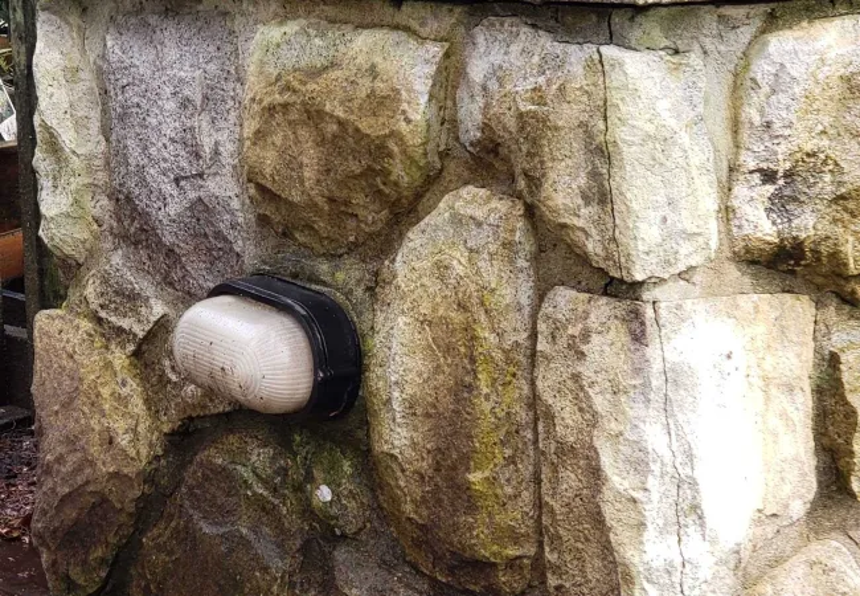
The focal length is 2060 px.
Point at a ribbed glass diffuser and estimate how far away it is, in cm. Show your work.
Location: (246, 354)
Opposite edges: (179, 321), (312, 386)
Apparent span = sqrt((312 - 179)^2 + (386 - 321)^2) = 148 px
Physical span ≈ 15.2 cm
Depth = focal length * physical span / apparent span = 2060 * 15.2 / 148 = 211.6 cm
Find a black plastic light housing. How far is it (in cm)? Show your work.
Location: (320, 337)
Opposite edges: (265, 274), (356, 399)
Apparent span = sqrt((356 - 265)^2 + (399 - 274)^2) = 155 px
Physical span ≈ 15.8 cm
Depth = focal length * physical span / apparent span = 2060 * 15.8 / 155 = 210.0 cm
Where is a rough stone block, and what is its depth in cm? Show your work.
Location: (459, 394)
Opposite edges: (459, 191), (459, 584)
Apparent span = 584 - 191 = 393 px
Physical span ≈ 38.2 cm
Depth = focal length * physical span / apparent span = 2060 * 38.2 / 393 = 200.2 cm
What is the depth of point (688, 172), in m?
1.842
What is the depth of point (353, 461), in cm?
216.8
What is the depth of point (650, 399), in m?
1.843
